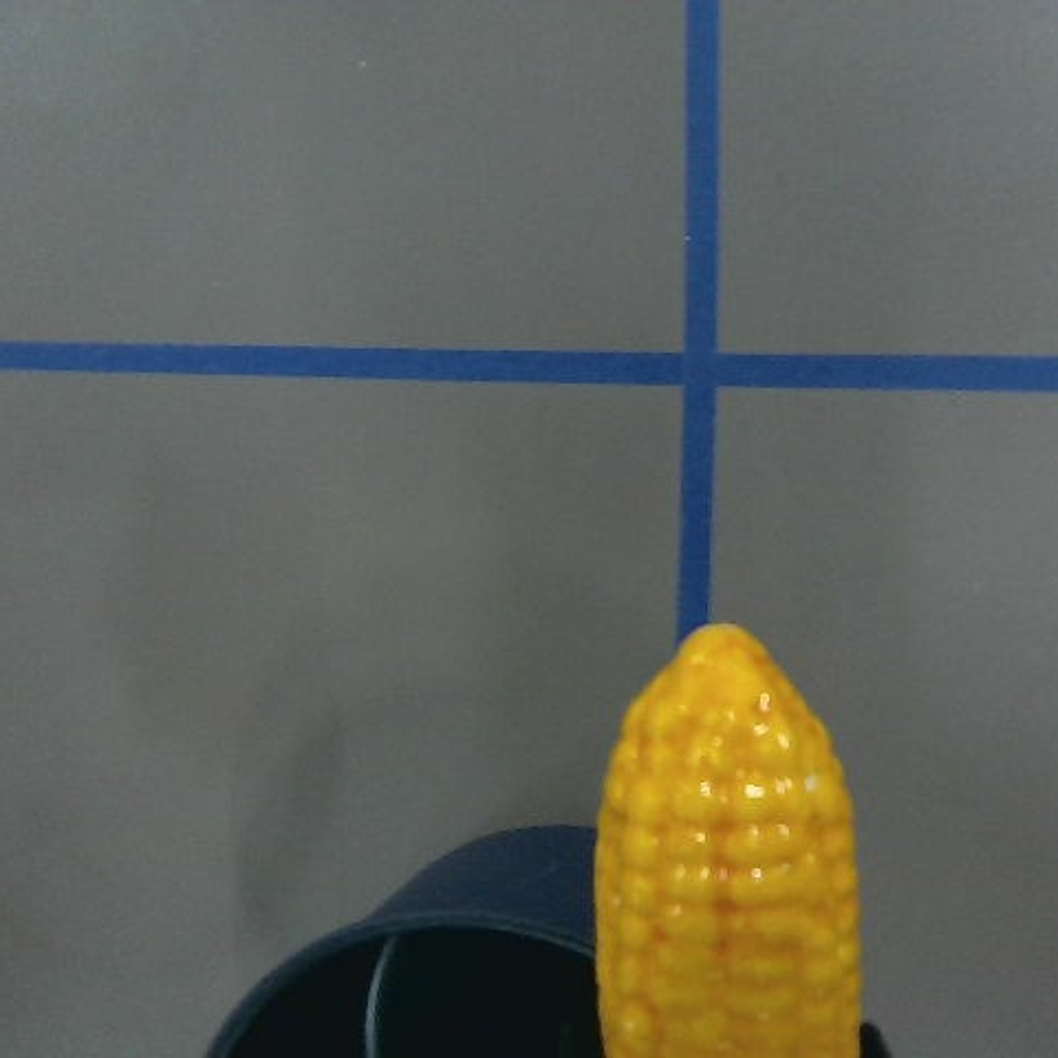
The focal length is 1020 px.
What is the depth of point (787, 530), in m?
0.302
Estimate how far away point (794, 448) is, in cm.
30.1
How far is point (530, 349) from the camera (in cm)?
31.7
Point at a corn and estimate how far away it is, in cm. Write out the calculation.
Pixel: (726, 832)
Edge pixels: (598, 841), (851, 841)
Size in the image = 851 - 598 = 253 px
Actual size: about 3.3 cm
Depth = focal length * actual size / size in the image = 1020 * 3.3 / 253 = 13.3 cm
